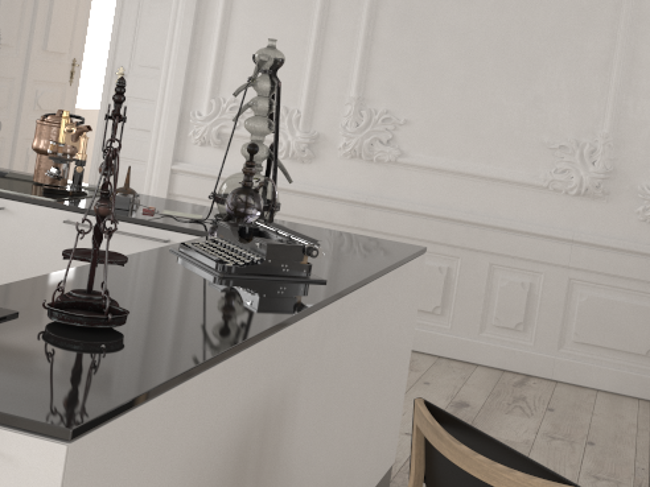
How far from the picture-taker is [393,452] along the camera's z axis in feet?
14.1

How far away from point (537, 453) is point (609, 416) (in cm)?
95

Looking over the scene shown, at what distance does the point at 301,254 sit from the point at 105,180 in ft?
2.73

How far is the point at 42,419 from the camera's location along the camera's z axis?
1.74 m

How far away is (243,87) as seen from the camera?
3888mm

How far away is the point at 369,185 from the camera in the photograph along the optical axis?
6663mm

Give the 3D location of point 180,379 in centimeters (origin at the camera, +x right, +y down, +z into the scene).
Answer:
(-25, 23, 209)

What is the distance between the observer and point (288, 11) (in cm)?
669

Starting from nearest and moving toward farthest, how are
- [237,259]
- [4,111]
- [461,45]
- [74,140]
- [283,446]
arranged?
[283,446]
[237,259]
[74,140]
[461,45]
[4,111]

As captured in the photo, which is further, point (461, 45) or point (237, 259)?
point (461, 45)

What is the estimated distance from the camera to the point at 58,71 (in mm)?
8163

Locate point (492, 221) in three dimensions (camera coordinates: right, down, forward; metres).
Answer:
(0.92, -0.13, 6.46)

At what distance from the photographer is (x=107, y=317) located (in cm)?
227

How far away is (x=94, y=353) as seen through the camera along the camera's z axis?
213cm

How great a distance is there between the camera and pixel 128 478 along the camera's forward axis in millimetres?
1949

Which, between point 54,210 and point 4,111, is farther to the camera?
point 4,111

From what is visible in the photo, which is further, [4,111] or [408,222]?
[4,111]

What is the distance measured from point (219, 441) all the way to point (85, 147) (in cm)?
210

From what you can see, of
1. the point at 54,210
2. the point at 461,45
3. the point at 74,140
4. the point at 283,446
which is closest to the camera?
the point at 283,446

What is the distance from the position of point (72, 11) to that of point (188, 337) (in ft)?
20.4

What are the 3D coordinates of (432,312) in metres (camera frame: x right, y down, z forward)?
(0.60, 0.37, 6.62)

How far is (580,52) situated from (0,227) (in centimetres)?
350

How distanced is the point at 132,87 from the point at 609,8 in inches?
124
